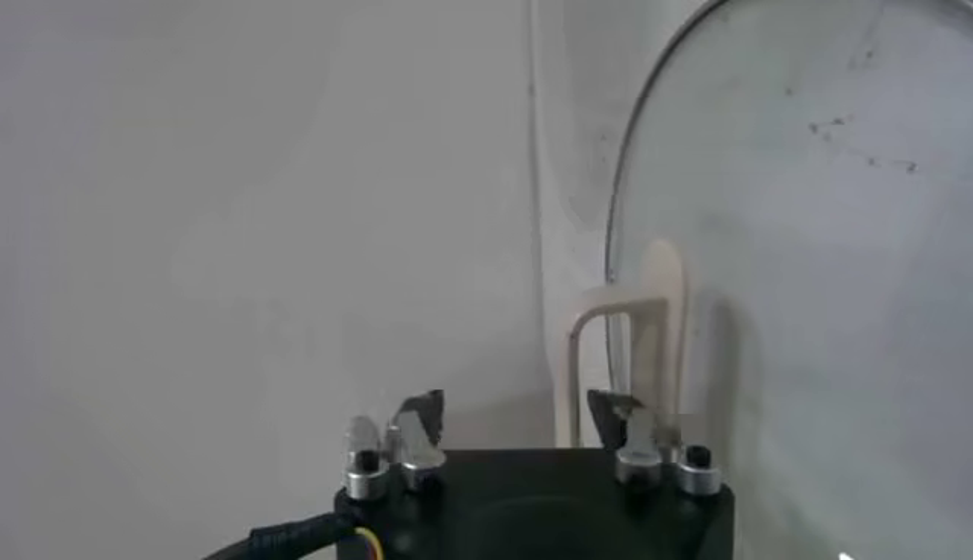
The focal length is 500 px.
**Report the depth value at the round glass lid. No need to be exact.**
15 cm

